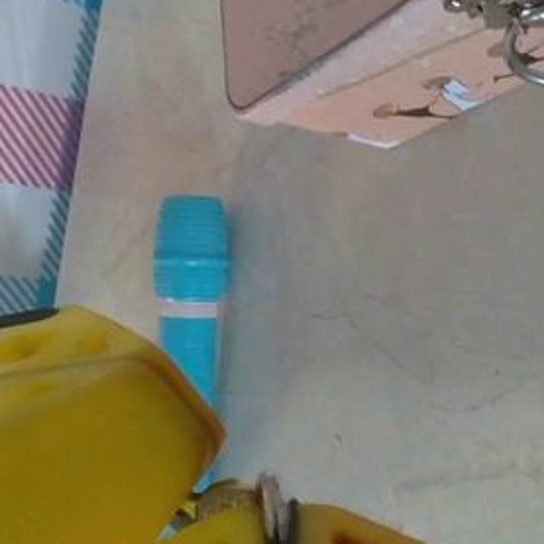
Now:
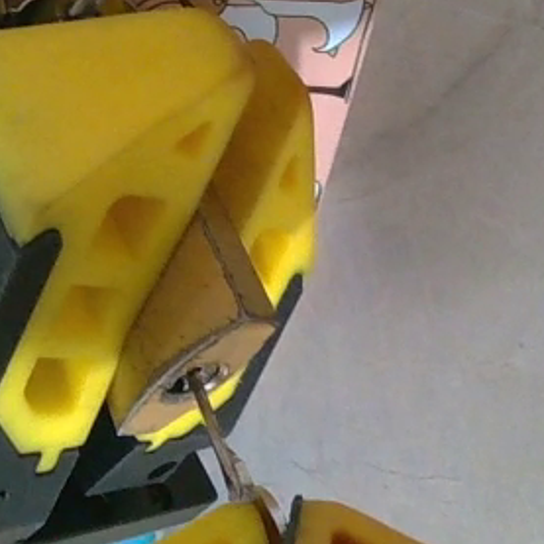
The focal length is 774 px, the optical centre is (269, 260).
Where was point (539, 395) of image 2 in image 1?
out of view
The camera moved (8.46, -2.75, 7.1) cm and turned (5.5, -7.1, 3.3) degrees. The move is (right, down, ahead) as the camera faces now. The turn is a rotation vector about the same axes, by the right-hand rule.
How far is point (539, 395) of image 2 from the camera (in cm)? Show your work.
Same point in image 1: out of view, so can't triangulate
Depth ≈ 19.2 cm
